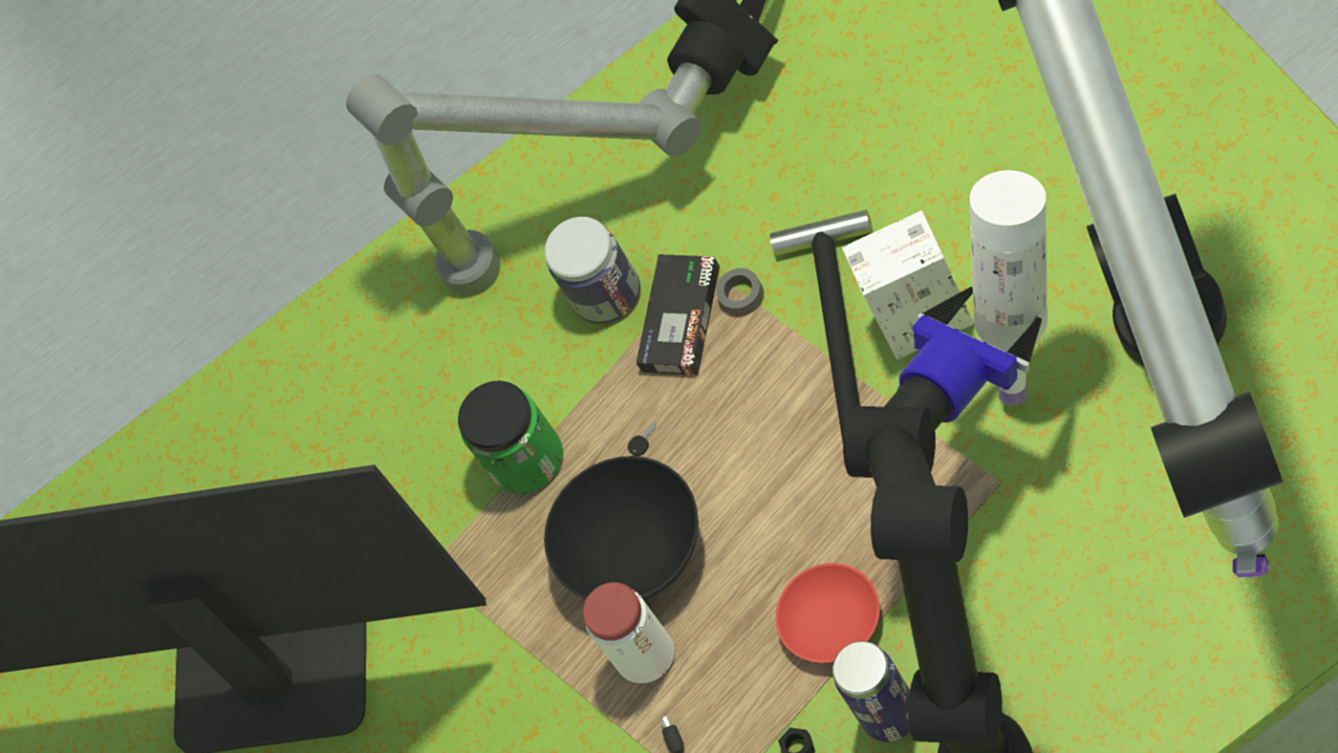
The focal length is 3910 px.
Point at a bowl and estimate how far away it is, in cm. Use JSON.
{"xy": [622, 527], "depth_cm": 422.9}
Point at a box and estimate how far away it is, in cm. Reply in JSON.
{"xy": [903, 279], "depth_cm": 409.6}
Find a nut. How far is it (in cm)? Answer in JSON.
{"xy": [794, 736], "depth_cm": 406.3}
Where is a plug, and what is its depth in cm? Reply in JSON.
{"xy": [672, 736], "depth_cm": 409.2}
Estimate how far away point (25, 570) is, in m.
4.005
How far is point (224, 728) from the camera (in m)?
4.252
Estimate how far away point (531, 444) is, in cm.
420.6
